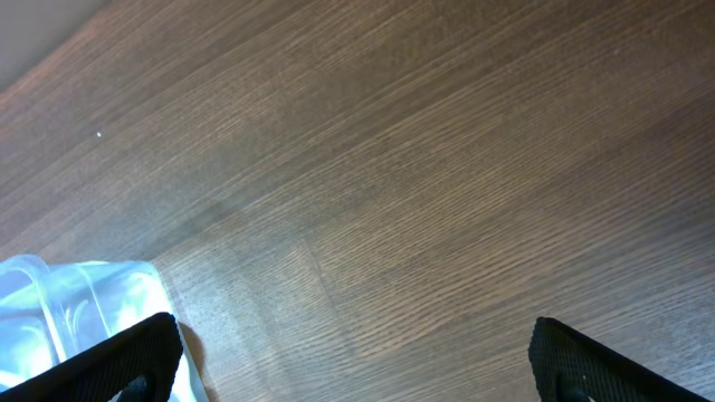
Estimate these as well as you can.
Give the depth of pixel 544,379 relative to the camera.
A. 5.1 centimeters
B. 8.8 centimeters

B.

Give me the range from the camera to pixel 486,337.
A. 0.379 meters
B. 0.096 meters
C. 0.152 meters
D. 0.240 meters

D.

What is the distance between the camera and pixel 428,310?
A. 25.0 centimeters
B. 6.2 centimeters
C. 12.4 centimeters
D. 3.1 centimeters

A.

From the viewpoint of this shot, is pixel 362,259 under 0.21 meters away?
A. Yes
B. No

B.

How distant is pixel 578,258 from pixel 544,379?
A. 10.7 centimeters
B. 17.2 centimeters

B.

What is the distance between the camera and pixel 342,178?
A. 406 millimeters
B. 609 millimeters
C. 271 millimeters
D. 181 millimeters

C.

